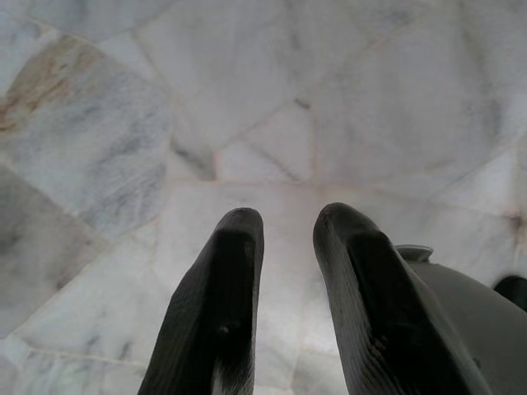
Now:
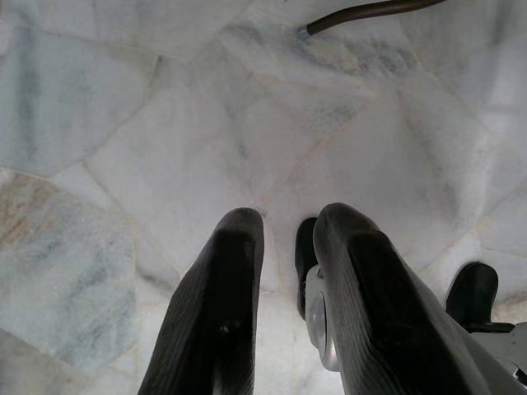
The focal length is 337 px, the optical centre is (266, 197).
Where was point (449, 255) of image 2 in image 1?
[486, 171]
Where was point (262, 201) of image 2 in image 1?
[307, 92]
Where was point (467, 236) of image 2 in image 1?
[507, 155]
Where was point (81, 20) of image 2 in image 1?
out of view
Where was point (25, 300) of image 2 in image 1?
[56, 160]
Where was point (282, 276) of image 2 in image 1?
[316, 168]
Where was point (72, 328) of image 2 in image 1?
[98, 193]
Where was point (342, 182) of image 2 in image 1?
[390, 85]
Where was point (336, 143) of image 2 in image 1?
[389, 46]
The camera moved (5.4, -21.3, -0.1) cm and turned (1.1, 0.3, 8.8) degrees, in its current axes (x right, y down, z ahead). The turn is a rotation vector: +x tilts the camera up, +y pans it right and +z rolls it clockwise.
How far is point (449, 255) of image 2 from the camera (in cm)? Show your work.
Match in image 1: (486, 171)
Lens distortion: small
Without the rotation = (486, 171) rotated by (-1.1, -0.3, -8.8) degrees = (477, 145)
Parallax in y = 145 - 255 = -110 px
Pixels from centre = 145 - 197 = -52 px
Depth = (focal length · move down - pixels from centre · move ahead) / parallax = (337 · (-21.3) - (-52) · (-0.1)) / (-110) = (-7178.1 - 5.2) / (-110) = -7183.3 / (-110) = 65.3 cm
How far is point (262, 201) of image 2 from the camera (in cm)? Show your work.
Match in image 1: (307, 92)
Lens distortion: small
Without the rotation = (307, 92) rotated by (-1.1, -0.3, -8.8) degrees = (289, 94)
Parallax in y = 94 - 201 = -107 px
Pixels from centre = 94 - 197 = -103 px
Depth = (focal length · move down - pixels from centre · move ahead) / parallax = (337 · (-21.3) - (-103) · (-0.1)) / (-107) = (-7178.1 - 10.3) / (-107) = -7188.4 / (-107) = 67.2 cm
